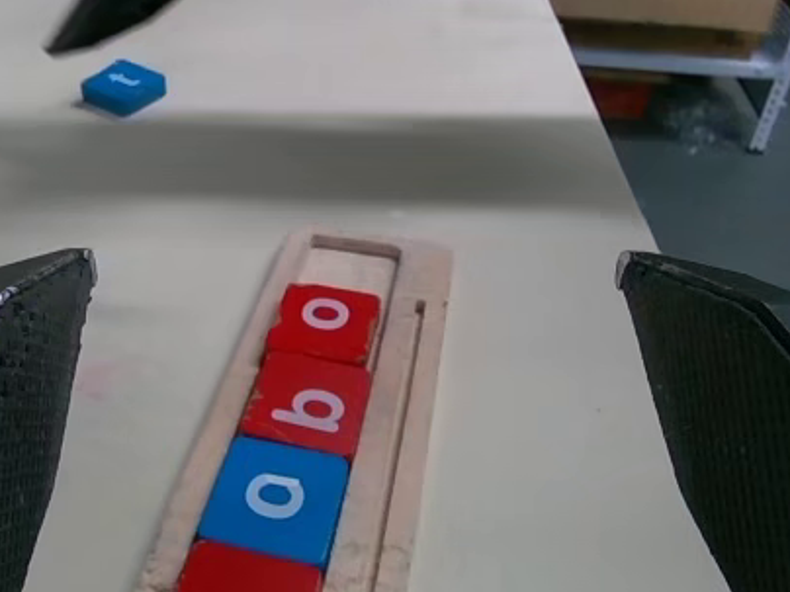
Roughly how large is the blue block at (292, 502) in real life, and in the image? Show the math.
Physical span: about 3.2 cm
Edge pixels: (216, 484), (339, 514)
Apparent span = sqrt((339 - 216)^2 + (514 - 484)^2) = 127 px
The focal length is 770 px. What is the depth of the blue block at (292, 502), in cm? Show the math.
Depth = focal length * physical span / apparent span = 770 * 3.2 / 127 = 19.4 cm
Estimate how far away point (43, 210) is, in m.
0.311
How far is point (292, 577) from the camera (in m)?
0.179
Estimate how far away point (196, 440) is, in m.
0.219
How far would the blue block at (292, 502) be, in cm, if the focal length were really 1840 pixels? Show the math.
Depth = focal length * physical span / apparent span = 1840 * 3.2 / 127 = 46.4 cm
